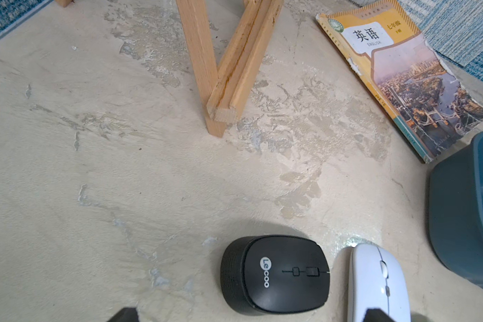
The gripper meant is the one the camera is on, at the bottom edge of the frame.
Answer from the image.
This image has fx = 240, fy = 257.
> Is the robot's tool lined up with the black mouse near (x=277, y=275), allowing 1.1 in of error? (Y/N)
N.
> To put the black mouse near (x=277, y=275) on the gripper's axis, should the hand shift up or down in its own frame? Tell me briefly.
The gripper should go down.
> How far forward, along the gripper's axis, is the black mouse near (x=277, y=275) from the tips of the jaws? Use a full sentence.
In the pointing direction, the distance still to close between the jaws and the black mouse near (x=277, y=275) is 0.069 m.
